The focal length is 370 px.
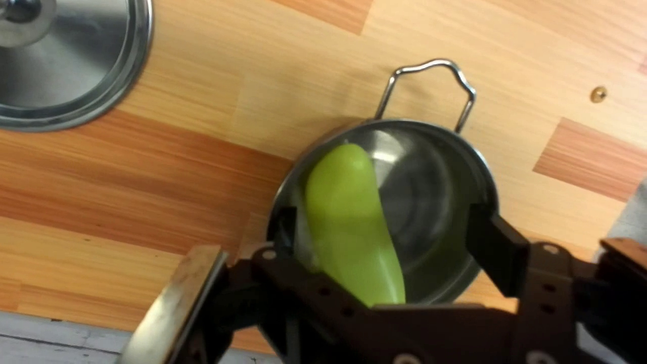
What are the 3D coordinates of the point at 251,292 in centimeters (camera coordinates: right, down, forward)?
(-2.2, 3.4, 11.3)

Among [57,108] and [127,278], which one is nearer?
[57,108]

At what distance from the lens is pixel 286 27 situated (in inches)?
5.88

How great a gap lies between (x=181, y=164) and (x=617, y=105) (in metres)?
0.209

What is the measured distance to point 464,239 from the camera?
0.176 m

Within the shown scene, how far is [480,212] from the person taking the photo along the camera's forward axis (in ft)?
0.510

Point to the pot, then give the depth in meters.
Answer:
(424,197), 0.175 meters

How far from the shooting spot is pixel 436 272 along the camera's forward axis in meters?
0.182

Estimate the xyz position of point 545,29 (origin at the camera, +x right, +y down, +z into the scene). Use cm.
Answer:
(9.8, -6.8, 16.4)

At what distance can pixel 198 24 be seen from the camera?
0.475ft

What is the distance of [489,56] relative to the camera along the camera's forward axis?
16.4cm

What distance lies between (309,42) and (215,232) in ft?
0.316

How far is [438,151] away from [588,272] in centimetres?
7.2

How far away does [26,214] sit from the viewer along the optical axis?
16.2 centimetres

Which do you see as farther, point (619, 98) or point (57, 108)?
point (619, 98)

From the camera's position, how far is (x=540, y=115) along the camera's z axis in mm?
178

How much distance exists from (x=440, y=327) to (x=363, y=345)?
0.086 feet
